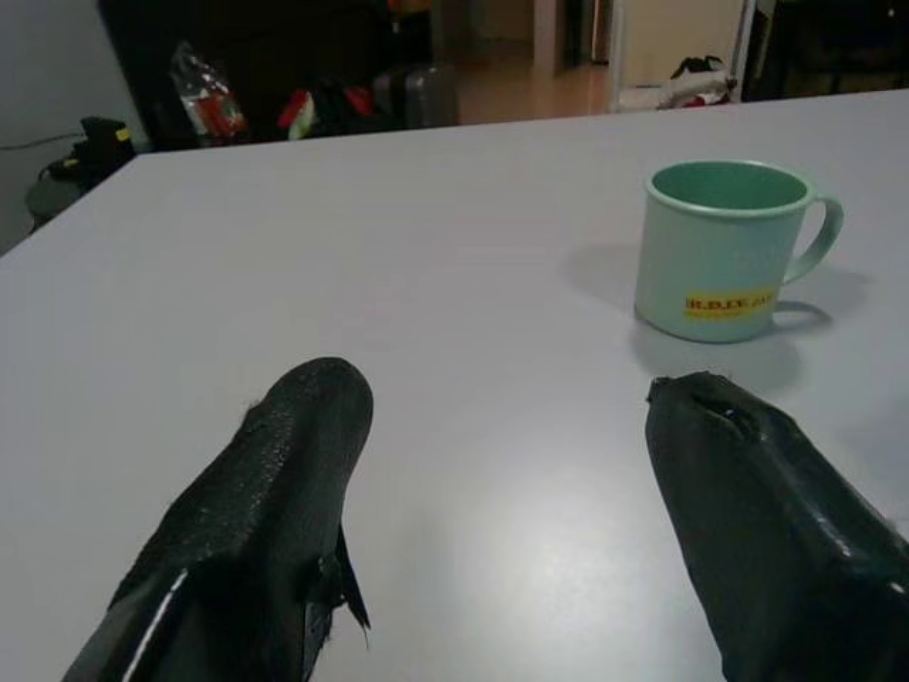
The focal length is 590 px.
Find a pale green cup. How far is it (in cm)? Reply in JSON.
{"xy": [725, 219], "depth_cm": 27.7}
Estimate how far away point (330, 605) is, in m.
0.082
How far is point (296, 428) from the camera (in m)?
0.075
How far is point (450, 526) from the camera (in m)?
0.239
